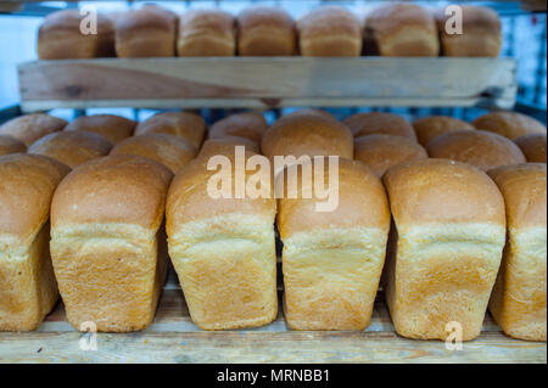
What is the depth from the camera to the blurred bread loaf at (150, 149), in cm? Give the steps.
Edge pixels: (109, 154), (197, 149)
True size across the line of sight ≈ 9.1 cm
Size in pixels = √((197 - 109)² + (154 - 149)²) = 88 px
Focal length ≈ 870 px
Distance from the camera = focal length · true size / size in pixels = 870 · 9.1 / 88 = 90.0 cm
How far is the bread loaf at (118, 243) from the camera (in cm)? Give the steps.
Edge pixels: (110, 155), (110, 331)
True size across the line of sight ≈ 15.3 cm
Size in pixels = 331 - 155 = 176 px
Distance from the camera = focal length · true size / size in pixels = 870 · 15.3 / 176 = 75.6 cm
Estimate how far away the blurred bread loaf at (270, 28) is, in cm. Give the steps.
Edge pixels: (238, 32), (296, 32)
True size across the line of sight ≈ 7.5 cm
Size in pixels = 296 - 238 = 58 px
Distance from the camera = focal length · true size / size in pixels = 870 · 7.5 / 58 = 112.5 cm
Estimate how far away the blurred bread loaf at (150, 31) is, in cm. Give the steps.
Edge pixels: (115, 31), (176, 31)
True size across the line of sight ≈ 7.8 cm
Size in pixels = 176 - 115 = 61 px
Distance from the camera = focal length · true size / size in pixels = 870 · 7.8 / 61 = 111.2 cm
